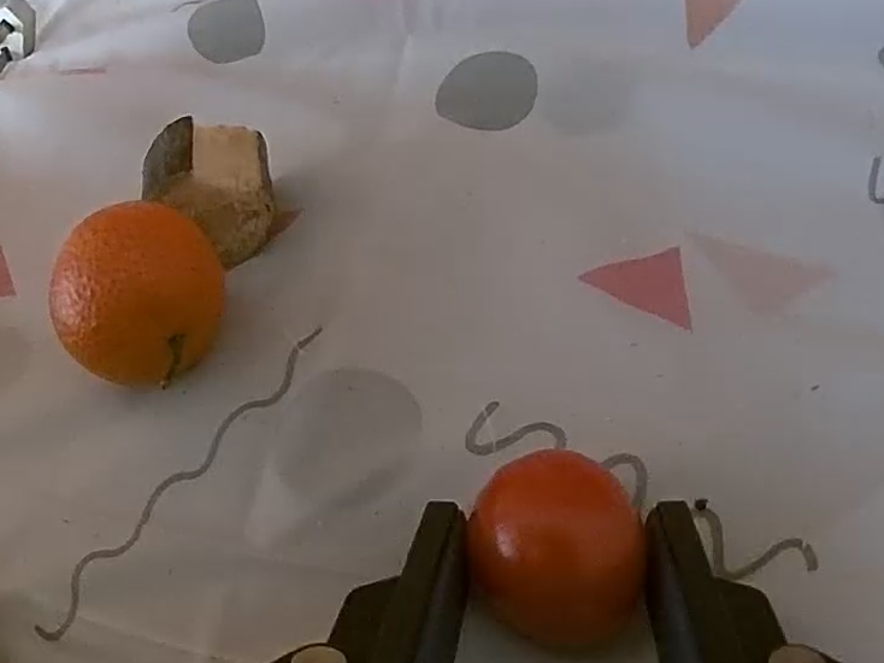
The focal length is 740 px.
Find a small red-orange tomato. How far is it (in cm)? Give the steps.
Position in the image: (560, 547)
Endpoints: (469, 550), (646, 550)
Size in pixels = 646 - 469 = 177 px
Actual size ~ 2.6 cm
Distance from the camera = focal length * actual size / size in pixels = 740 * 2.6 / 177 = 10.9 cm
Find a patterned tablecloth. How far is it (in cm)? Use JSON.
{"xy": [813, 210], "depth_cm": 17.3}
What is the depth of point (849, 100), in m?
0.20
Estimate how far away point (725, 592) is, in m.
0.10
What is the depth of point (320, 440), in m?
0.14
